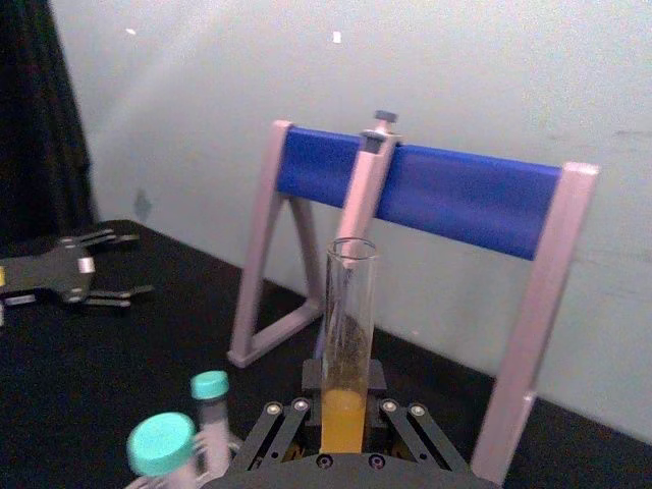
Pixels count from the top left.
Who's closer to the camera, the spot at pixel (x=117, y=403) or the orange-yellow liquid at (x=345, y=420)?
the orange-yellow liquid at (x=345, y=420)
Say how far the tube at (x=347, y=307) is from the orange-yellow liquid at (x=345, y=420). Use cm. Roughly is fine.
approximately 4 cm
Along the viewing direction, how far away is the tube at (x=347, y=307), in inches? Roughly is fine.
approximately 5 in
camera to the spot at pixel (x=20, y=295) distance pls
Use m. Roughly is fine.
approximately 0.36 m
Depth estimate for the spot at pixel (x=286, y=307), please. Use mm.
approximately 595 mm
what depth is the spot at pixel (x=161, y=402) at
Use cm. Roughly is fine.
approximately 41 cm
